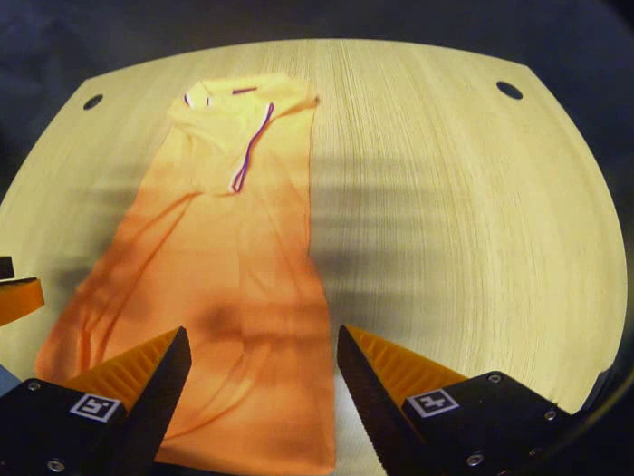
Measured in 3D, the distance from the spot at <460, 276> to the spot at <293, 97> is 29.8 cm.
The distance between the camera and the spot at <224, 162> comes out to 29.0 cm.
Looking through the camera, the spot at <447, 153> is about 31.0 cm away.
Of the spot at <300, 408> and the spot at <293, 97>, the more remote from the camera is the spot at <293, 97>.
